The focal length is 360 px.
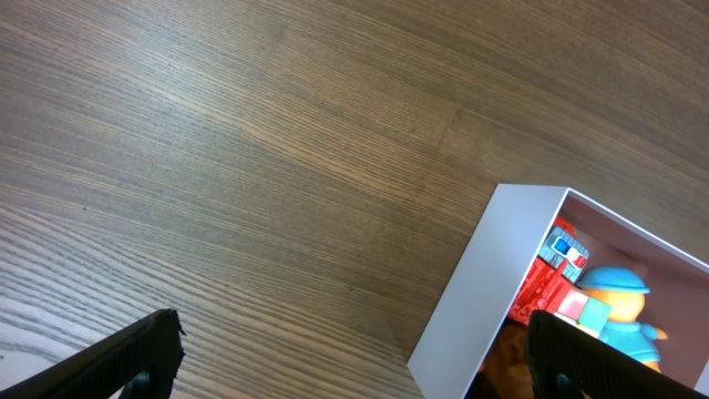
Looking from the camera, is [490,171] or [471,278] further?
[490,171]

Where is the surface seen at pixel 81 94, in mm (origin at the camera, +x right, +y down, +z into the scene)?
(-218, -85, 284)

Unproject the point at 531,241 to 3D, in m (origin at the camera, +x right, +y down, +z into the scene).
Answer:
(0.124, 0.028, 0.252)

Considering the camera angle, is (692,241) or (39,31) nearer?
(39,31)

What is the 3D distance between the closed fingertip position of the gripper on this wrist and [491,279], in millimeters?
209

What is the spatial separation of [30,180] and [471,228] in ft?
1.22

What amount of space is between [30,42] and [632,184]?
54.4 cm

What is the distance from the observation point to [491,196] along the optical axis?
334 mm

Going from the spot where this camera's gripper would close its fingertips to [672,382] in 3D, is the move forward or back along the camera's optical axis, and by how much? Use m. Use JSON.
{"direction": "back", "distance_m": 0.035}

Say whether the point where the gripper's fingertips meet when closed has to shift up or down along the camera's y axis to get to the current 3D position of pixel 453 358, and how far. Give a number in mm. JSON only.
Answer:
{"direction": "down", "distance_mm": 87}

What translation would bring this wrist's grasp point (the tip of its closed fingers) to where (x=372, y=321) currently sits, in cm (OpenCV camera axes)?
(1.7, 7.6, 23.1)

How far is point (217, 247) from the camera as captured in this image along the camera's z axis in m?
0.30

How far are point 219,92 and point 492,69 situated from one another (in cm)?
24.2

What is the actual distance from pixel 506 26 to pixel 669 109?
19.0 centimetres

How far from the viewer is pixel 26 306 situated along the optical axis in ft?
0.94

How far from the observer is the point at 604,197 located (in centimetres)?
35.1

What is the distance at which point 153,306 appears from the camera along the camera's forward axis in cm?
30.0

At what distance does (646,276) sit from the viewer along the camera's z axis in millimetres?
354

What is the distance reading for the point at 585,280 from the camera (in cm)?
32.5

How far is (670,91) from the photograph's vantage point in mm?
354

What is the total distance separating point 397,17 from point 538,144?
6.92 inches

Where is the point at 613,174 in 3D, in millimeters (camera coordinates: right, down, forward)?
(254, -26, 351)

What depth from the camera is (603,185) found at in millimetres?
350

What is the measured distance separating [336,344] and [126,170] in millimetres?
231

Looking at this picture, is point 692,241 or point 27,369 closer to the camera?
point 27,369
